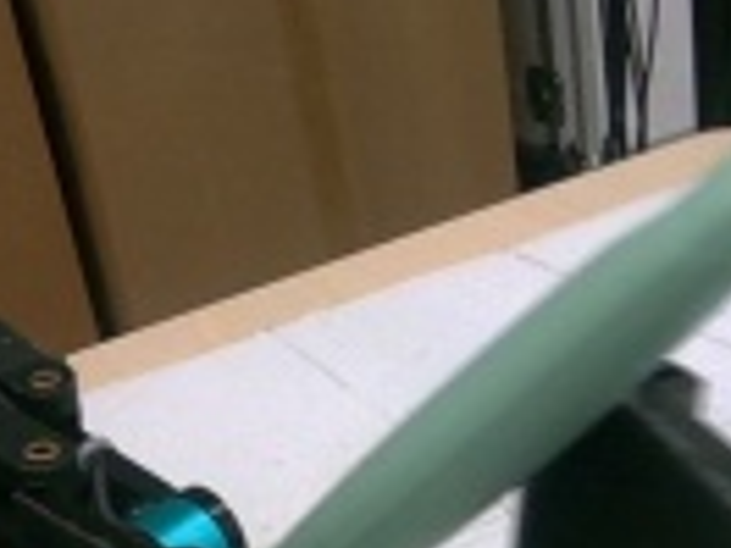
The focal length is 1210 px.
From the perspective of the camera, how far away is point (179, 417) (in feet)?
1.673

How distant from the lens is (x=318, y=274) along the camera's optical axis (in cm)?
68.3

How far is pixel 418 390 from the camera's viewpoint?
50.2cm

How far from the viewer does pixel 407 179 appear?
2.135 meters

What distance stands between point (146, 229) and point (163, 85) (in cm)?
23.0

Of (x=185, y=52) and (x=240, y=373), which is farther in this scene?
(x=185, y=52)

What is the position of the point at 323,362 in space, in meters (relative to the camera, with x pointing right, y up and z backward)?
(-0.020, -0.039, -0.538)

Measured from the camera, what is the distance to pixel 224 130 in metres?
1.952

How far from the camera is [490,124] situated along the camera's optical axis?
2.187 meters

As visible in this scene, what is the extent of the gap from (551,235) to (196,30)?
1353 millimetres

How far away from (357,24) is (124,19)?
391mm

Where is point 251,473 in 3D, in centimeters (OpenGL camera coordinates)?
(-4.4, -7.7, -45.9)

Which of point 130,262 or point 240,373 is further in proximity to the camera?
point 130,262

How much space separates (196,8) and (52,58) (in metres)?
0.235

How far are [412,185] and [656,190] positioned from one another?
56.57 inches

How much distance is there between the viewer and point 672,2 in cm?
160.3

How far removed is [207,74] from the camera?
6.286ft

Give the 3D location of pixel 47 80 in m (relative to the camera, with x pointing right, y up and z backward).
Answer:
(-0.511, 0.312, -1.902)

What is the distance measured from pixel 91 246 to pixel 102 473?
1865mm

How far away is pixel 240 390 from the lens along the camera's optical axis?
0.528 metres
